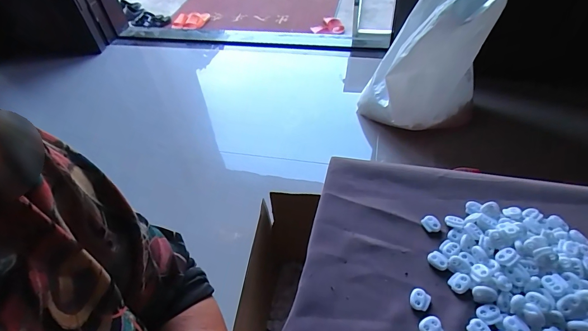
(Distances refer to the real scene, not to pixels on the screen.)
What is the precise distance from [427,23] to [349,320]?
78.9cm

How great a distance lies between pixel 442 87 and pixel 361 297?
908mm

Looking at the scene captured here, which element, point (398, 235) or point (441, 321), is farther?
point (398, 235)

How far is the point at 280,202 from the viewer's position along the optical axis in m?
1.020

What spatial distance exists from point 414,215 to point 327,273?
0.133 m

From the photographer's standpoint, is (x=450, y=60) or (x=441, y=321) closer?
(x=441, y=321)

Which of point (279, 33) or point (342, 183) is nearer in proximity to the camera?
point (342, 183)

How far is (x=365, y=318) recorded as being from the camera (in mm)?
351

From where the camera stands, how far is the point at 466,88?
3.723ft

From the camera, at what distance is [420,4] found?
1.094 meters

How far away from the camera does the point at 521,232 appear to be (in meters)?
0.376

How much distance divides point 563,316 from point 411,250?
146 mm

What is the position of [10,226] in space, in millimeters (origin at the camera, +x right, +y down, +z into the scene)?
(-138, 30, 165)

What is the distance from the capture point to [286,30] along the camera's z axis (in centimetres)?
199.8

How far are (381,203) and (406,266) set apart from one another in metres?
0.090

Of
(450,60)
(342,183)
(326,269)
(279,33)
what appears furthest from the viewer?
(279,33)

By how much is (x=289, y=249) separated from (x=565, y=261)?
0.756 metres

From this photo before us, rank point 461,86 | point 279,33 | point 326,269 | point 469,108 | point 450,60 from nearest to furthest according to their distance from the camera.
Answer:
1. point 326,269
2. point 450,60
3. point 461,86
4. point 469,108
5. point 279,33

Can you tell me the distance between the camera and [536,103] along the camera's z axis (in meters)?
1.214

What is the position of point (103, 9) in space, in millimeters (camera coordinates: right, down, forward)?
(-1171, -961, 2091)

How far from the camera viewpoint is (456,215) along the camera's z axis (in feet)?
1.359

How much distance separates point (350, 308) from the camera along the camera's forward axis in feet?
1.178

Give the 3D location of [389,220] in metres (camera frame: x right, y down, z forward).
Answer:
(0.121, 0.069, 0.428)
